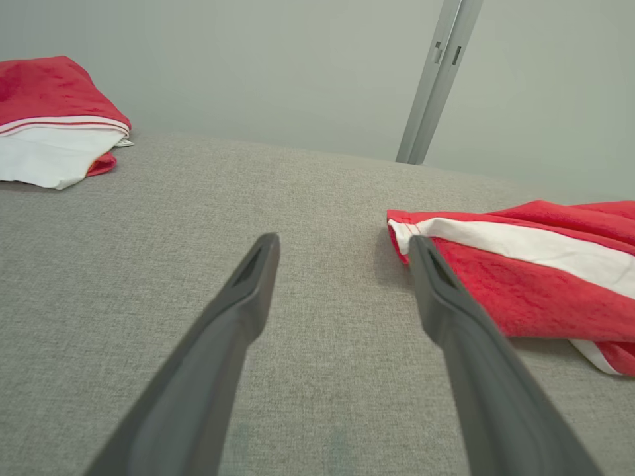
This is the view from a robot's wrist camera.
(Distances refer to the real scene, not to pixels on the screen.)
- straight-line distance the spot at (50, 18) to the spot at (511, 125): 38 in
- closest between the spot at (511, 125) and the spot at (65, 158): the spot at (65, 158)
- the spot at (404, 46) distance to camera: 24 in
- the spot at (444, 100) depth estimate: 27 in
